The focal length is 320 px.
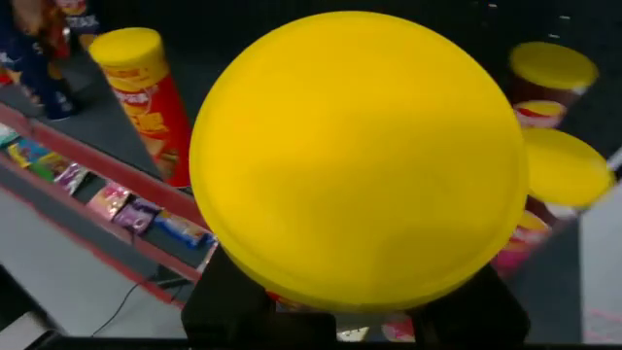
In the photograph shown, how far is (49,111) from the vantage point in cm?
55.3

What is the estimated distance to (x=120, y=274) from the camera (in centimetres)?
124.2

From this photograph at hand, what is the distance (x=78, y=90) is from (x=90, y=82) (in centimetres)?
3.2

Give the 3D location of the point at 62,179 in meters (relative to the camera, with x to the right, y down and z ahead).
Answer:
(-0.765, 0.012, 0.979)

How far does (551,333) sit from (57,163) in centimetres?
126.7

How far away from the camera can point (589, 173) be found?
19.6cm

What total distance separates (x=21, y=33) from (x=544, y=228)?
0.695 m

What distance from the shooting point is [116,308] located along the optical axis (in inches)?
46.16

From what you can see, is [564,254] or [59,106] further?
[59,106]

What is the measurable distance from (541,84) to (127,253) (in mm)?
1373

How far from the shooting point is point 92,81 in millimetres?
653

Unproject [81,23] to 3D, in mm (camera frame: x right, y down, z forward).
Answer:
(-406, -270, 562)

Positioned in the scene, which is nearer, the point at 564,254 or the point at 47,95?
the point at 564,254

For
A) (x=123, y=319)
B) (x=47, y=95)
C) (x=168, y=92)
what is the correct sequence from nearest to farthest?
(x=168, y=92) → (x=47, y=95) → (x=123, y=319)

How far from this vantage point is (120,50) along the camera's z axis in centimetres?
31.0

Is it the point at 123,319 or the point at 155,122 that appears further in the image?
the point at 123,319

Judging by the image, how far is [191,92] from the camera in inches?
24.59

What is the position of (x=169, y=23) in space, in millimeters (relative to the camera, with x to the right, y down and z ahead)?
(-292, -317, 659)

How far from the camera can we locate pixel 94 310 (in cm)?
117.5

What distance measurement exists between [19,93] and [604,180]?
890 millimetres

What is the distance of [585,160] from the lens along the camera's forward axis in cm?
20.3

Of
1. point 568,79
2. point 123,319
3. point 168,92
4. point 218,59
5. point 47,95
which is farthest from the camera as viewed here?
point 123,319

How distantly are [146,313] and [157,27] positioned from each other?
98.7 centimetres
